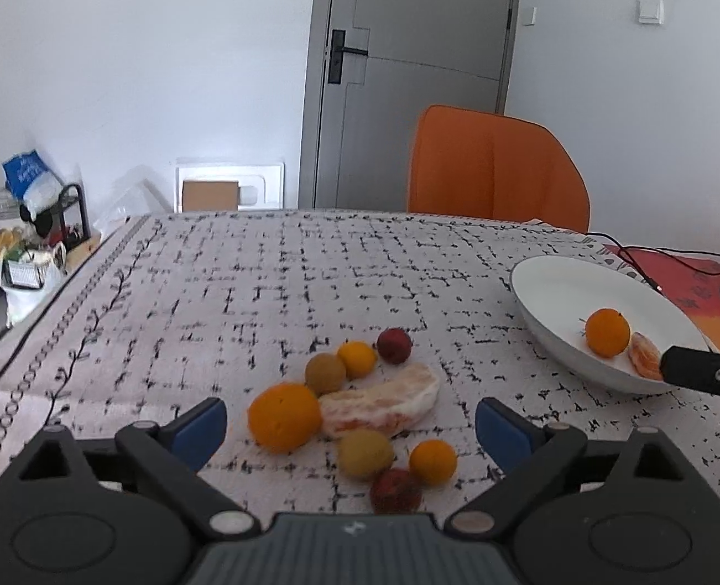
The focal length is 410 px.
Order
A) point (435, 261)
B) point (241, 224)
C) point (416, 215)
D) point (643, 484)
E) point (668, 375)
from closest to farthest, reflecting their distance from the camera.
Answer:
1. point (643, 484)
2. point (668, 375)
3. point (435, 261)
4. point (241, 224)
5. point (416, 215)

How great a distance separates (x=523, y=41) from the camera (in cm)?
142.7

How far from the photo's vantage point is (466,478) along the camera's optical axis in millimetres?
198

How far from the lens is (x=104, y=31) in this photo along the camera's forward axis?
1.194 meters

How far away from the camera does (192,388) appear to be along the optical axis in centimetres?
23.3

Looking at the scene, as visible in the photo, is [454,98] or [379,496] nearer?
[379,496]

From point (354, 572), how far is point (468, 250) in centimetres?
44.2

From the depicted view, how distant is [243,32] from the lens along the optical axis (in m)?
1.346

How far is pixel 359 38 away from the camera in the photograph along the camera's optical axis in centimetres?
142.6

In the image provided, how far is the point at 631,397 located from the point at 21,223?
6.750ft

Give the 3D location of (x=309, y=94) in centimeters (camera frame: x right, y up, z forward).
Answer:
(-20.0, 79.7, 151.0)

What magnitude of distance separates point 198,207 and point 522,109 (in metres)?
1.422

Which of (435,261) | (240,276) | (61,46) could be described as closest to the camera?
(240,276)

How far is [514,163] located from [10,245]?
1.906 meters

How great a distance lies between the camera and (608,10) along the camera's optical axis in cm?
91.4

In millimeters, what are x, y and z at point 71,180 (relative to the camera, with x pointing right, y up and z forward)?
(-1292, 515, 1468)

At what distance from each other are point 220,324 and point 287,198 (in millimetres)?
1505

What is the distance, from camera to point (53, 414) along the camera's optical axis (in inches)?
7.51

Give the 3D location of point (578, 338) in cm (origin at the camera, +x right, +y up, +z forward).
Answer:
(19.2, -3.9, 32.3)

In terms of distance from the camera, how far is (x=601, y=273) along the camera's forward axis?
384 millimetres

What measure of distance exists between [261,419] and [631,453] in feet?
0.538

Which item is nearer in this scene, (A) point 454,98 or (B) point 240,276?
(B) point 240,276

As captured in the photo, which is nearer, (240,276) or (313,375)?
(313,375)
